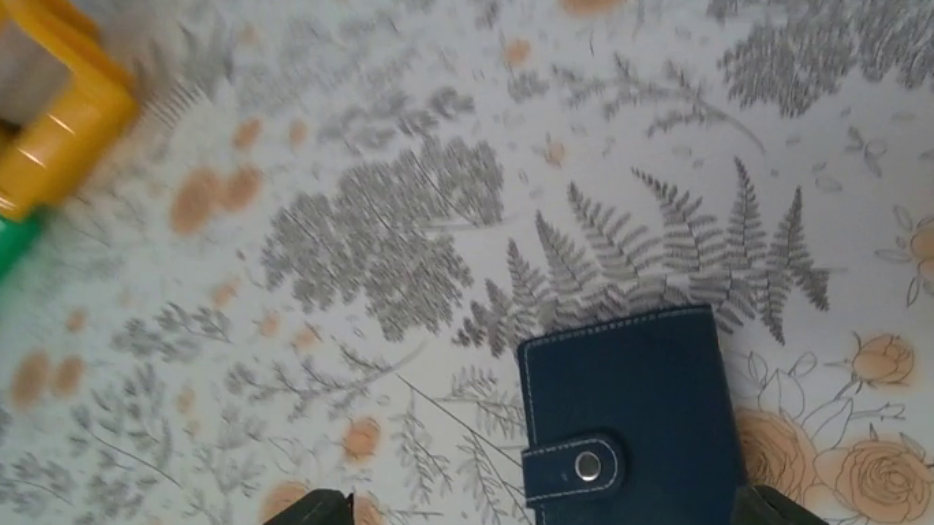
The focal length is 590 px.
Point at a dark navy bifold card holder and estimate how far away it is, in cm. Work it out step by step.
Pixel: (632, 461)
Edge pixels: (524, 486), (740, 459)
Size in pixels = √((740 - 524)² + (486 - 459)²) = 218 px
Actual size ≈ 7.7 cm
Depth = focal length · actual size / size in pixels = 590 · 7.7 / 218 = 20.8 cm
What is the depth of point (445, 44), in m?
0.320
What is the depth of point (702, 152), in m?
0.245
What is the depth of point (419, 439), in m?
0.263
